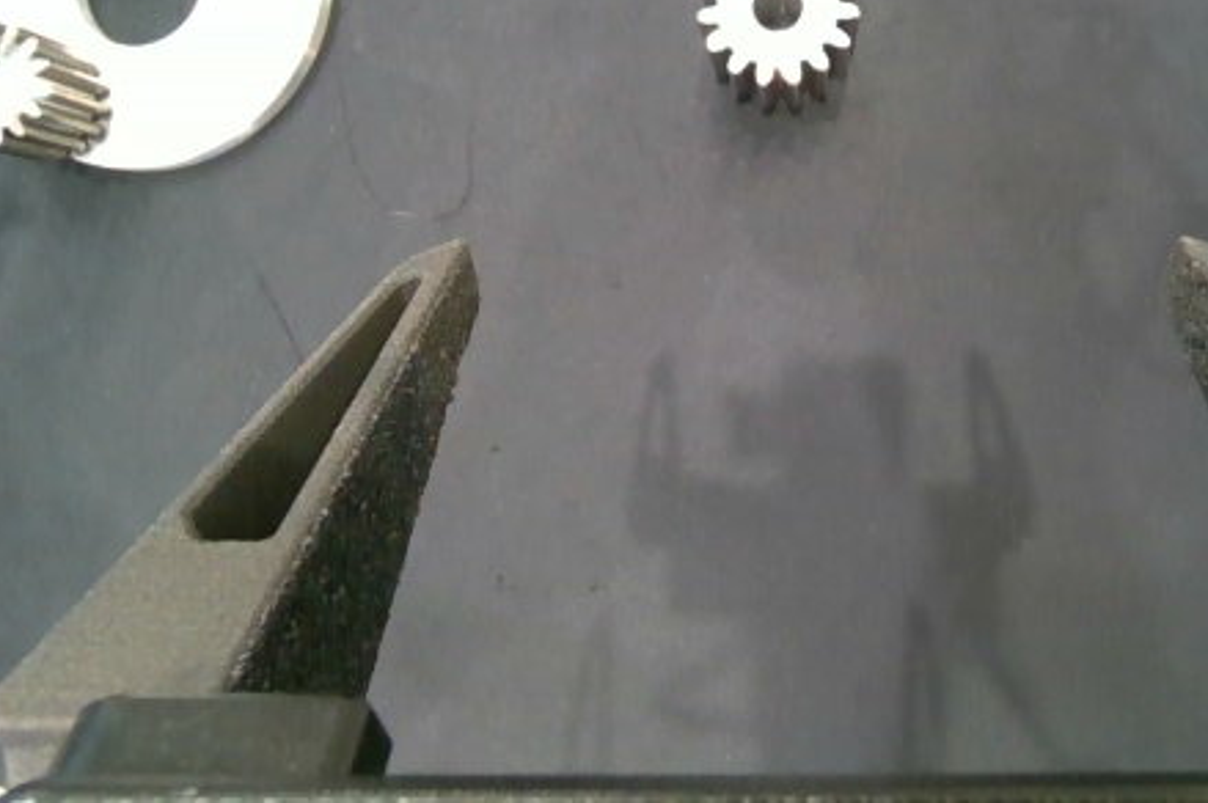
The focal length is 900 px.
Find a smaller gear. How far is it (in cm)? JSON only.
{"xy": [20, 92], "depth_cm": 29.3}
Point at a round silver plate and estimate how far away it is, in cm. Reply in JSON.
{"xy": [205, 83], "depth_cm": 31.7}
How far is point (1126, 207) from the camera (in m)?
0.295
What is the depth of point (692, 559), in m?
0.301
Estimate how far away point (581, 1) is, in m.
0.313
